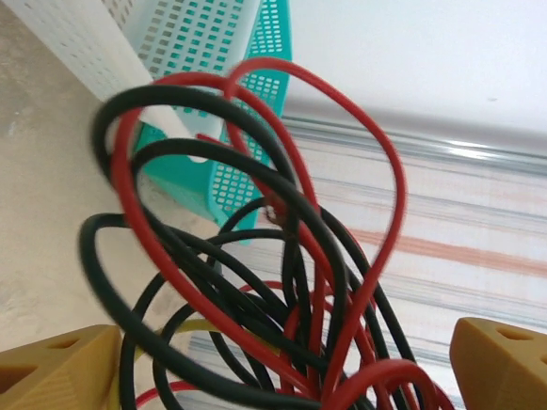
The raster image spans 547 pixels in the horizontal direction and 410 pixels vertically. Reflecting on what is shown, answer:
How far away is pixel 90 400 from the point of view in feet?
0.26

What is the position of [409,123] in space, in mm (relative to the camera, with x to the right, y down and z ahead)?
(337, -202, 901)

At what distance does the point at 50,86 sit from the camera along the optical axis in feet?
0.90

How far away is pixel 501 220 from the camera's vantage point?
2.668 ft

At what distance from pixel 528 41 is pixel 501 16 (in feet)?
0.27

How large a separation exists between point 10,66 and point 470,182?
2.877 ft

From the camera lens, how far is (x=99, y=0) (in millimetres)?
159

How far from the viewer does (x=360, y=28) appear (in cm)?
67.4

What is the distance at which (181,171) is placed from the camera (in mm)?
371

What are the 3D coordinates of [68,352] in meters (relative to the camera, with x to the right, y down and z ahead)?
(-0.043, 0.031, 0.077)

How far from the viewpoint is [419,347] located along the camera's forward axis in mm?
748

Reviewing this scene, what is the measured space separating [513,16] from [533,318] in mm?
587

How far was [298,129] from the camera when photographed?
3.000ft

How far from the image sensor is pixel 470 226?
2.676 ft

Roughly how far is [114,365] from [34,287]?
0.840 ft

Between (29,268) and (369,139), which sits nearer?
(29,268)

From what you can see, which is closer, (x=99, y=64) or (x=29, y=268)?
(x=99, y=64)

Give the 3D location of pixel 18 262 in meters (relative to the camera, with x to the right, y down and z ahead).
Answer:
(-0.191, 0.043, 0.276)

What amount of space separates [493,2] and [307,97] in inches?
17.53

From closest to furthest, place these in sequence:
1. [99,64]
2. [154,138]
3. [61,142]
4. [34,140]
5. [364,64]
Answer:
1. [99,64]
2. [34,140]
3. [61,142]
4. [154,138]
5. [364,64]

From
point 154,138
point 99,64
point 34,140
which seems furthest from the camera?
point 154,138

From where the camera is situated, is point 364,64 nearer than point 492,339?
No
